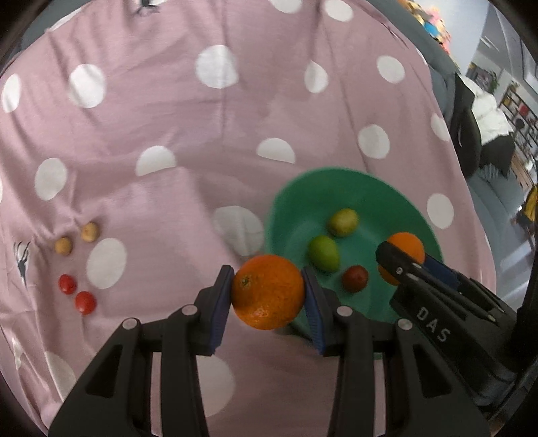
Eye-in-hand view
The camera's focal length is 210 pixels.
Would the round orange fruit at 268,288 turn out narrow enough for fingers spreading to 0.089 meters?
Yes

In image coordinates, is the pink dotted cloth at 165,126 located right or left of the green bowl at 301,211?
Left

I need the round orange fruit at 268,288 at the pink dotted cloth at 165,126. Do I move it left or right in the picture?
Left

